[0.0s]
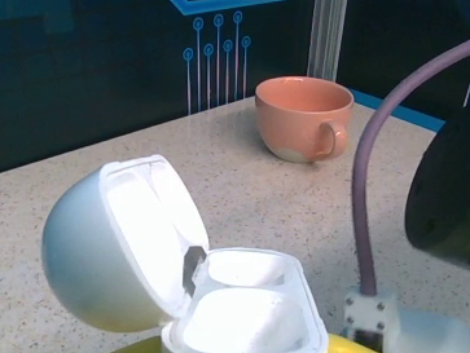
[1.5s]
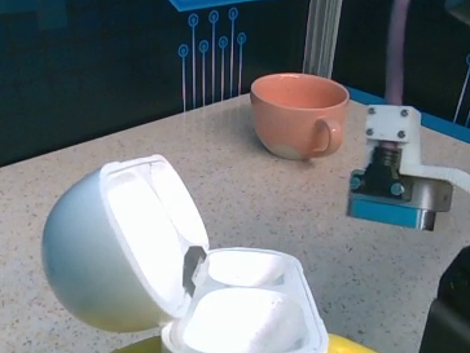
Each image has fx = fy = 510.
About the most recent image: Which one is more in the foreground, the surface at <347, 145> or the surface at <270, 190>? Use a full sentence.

When the surface at <347, 145> and the surface at <270, 190> are compared by distance to the camera, the closer is the surface at <270, 190>.

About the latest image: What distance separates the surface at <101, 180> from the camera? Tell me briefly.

The surface at <101, 180> is at a depth of 6.3cm.

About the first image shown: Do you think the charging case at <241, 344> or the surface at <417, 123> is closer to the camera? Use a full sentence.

Of the charging case at <241, 344> and the surface at <417, 123>, nearest the camera position is the charging case at <241, 344>.

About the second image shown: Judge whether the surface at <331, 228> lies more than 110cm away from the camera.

No

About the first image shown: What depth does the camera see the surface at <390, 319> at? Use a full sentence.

Along the camera's viewing axis, the surface at <390, 319> is 23.4cm out.

